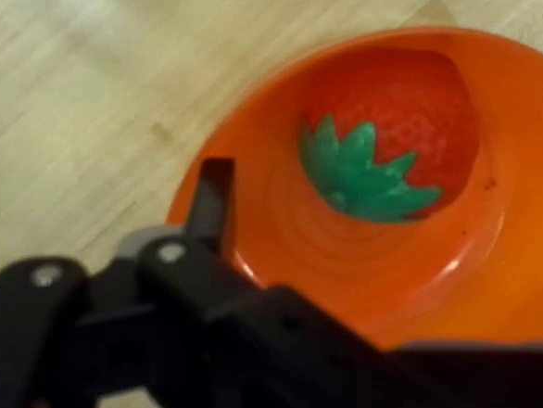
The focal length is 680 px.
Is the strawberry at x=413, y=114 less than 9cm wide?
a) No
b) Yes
b)
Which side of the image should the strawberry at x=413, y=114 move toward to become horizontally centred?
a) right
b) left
b)
